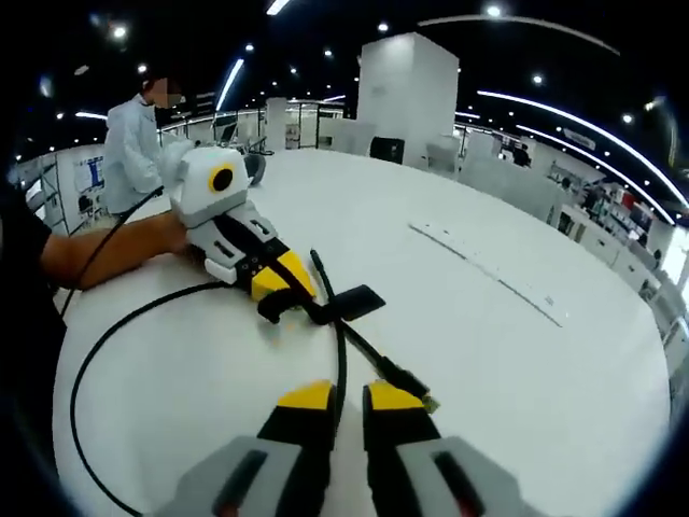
Q: Compute the depth of pixel (445, 217) in camera coordinates. Report lengths in centimeters. No need to be exact. Return JSON.
A: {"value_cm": 44}
Q: distance camera pixel (208, 102)
Report lengths in centimeters. No need to be exact. Return JSON.
A: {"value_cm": 400}
Q: the depth at pixel (523, 240)? Report lengths in centimeters. No need to be exact. Return JSON.
A: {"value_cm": 39}
Q: Find the real distance, not the image one, between pixel (523, 240) and pixel (496, 262). Report lengths in centimeters. No need to be exact. Return JSON.
A: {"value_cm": 20}
